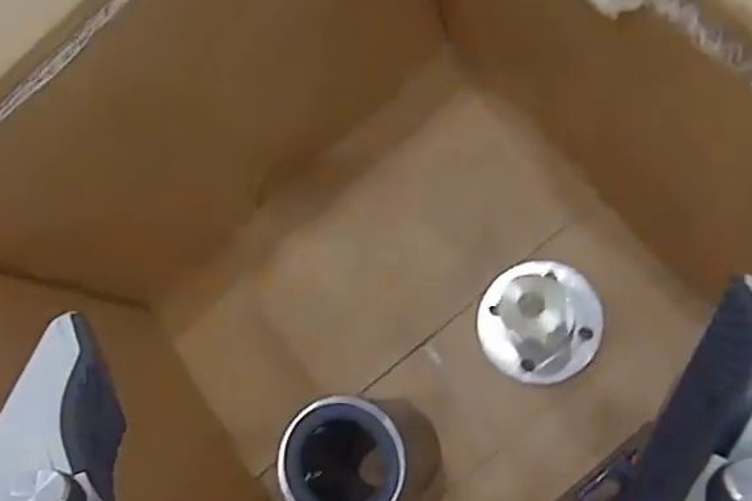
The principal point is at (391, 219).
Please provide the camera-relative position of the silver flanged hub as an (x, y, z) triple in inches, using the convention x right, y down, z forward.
(2.8, 1.2, 11.3)
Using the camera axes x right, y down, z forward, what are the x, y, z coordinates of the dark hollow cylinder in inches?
(-0.5, 3.4, 10.3)
